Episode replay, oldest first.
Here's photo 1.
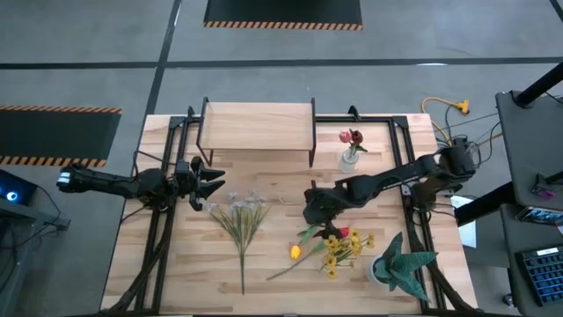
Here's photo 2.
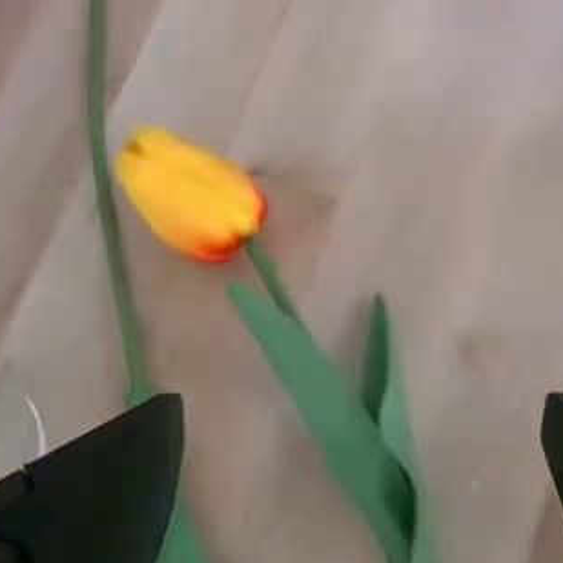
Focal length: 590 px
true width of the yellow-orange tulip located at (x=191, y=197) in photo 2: 3.0 centimetres
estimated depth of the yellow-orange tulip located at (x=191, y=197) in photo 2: 17.4 centimetres
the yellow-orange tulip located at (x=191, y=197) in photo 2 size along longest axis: 4.8 centimetres
